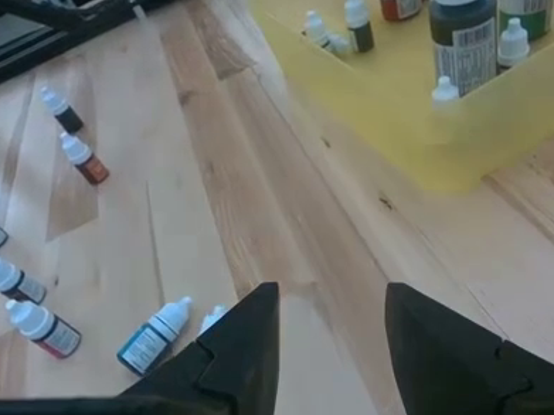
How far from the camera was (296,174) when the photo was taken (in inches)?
12.49

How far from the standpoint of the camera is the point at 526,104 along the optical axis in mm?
234

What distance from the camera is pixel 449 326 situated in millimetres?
79

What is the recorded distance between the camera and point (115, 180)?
0.391 metres

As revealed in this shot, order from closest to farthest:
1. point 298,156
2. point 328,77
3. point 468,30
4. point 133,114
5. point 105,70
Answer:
point 468,30 < point 328,77 < point 298,156 < point 133,114 < point 105,70

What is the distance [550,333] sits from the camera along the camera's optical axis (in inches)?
7.55

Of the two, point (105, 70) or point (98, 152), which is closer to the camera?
point (98, 152)

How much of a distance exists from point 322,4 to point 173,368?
1.323ft

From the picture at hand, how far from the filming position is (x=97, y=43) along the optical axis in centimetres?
64.4

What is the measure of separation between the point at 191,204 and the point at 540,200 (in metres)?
0.221

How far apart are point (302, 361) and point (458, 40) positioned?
19.3 centimetres

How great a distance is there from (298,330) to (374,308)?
41 millimetres

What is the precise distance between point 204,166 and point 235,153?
2.6 cm

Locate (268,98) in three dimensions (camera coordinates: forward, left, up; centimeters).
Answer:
(39.7, 0.7, 9.3)

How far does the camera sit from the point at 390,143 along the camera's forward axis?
0.271 metres

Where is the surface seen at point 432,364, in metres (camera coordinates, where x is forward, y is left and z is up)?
(0.077, -0.026, -0.027)

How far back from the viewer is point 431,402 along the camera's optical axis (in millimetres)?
78

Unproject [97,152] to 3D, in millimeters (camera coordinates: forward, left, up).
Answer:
(434, 167, 51)

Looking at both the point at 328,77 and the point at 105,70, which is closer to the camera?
the point at 328,77

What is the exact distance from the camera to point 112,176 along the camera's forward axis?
396 mm

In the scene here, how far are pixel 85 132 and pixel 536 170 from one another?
40.4cm

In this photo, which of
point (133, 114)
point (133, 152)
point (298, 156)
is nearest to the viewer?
point (298, 156)

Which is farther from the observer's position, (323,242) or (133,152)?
(133,152)
